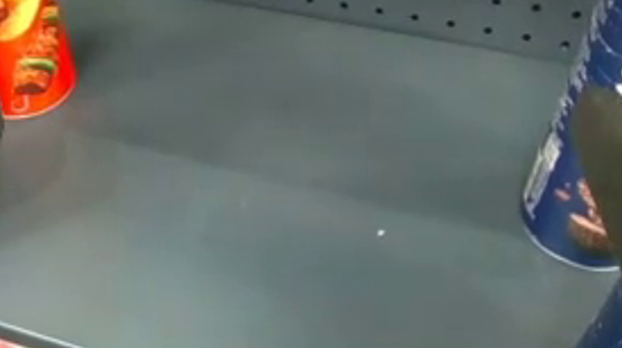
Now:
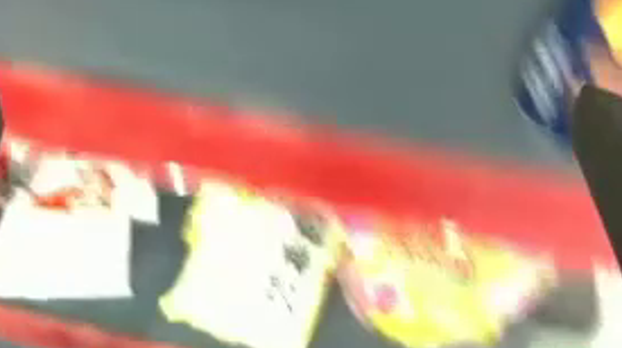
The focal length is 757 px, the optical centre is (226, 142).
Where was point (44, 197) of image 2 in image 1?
out of view
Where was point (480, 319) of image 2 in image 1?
out of view
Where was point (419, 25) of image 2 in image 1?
[440, 342]
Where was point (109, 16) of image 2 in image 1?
[137, 307]
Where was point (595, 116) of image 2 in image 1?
on the gripper
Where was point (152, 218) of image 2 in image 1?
out of view
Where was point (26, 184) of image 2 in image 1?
out of view
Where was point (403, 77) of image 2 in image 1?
out of view
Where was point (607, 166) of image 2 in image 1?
on the gripper
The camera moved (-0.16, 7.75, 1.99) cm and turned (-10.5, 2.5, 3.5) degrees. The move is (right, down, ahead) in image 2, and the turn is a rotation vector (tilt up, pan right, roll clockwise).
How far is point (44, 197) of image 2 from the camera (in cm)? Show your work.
In image 1: out of view, so can't triangulate
Estimated depth ≈ 74.3 cm
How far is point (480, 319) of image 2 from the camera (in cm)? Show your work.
In image 1: out of view, so can't triangulate
Estimated depth ≈ 64.3 cm
